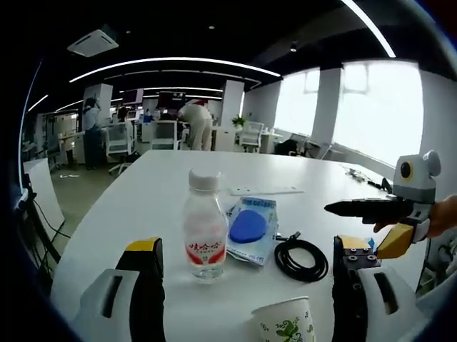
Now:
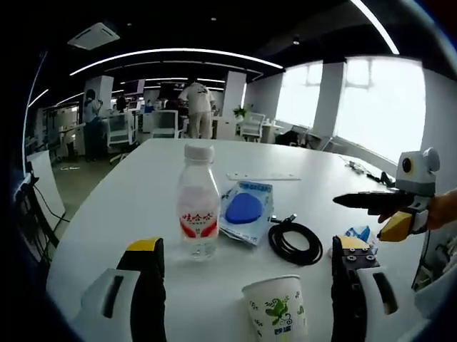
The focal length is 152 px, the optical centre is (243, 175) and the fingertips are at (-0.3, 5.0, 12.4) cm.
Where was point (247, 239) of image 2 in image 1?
[253, 259]
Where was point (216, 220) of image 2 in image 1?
[224, 247]
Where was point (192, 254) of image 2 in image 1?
[199, 277]
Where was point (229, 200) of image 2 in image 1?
[233, 218]
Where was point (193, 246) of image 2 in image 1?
[200, 271]
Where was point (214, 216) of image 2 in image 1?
[222, 244]
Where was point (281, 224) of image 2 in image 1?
[287, 242]
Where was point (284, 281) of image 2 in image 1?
[294, 304]
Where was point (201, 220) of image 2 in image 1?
[208, 249]
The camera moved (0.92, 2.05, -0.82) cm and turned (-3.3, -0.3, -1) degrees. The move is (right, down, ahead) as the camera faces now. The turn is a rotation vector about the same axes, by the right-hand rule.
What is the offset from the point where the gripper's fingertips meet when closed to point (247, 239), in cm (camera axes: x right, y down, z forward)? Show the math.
Same point in image 1: (253, 259)
Lens distortion: too large to triangulate
Estimated depth ≈ 24.7 cm
Right of the camera ≈ 0.7 cm
Down from the camera ≈ 11.0 cm
Offset = (right, down, depth) - fingertips = (0.7, 11.0, 24.7) - (-0.3, 5.0, 12.4) = (1.0, 6.0, 12.3) cm
Between the fingers? no
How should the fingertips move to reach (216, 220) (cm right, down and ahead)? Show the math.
Same point in image 1: (224, 247)
Lens distortion: too large to triangulate
Estimated depth ≈ 17.7 cm
Right of the camera ≈ -3.3 cm
Down from the camera ≈ 5.5 cm
Offset = (right, down, depth) - fingertips = (-3.3, 5.5, 17.7) - (-0.3, 5.0, 12.4) = (-3.0, 0.5, 5.3) cm
Between the fingers? no
